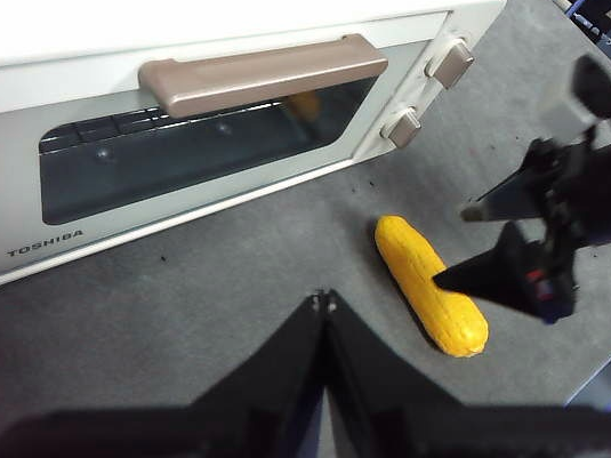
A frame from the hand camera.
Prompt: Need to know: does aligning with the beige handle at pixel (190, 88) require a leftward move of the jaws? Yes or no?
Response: yes

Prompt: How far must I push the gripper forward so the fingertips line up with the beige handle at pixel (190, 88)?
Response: The fingertips would draw level with the beige handle at pixel (190, 88) after a forward move of 12.1 cm.

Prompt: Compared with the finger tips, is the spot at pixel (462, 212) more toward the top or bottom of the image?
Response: The spot at pixel (462, 212) is nearer the top of the image than the finger tips.

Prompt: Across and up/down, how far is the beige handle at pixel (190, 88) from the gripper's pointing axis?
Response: Aligning the claw with the beige handle at pixel (190, 88) in the end effector's frame takes 5.8 cm to the left and 3.9 cm up.

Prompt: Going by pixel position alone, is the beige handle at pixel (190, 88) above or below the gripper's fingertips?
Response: The beige handle at pixel (190, 88) appears above the gripper's fingertips in the shot.

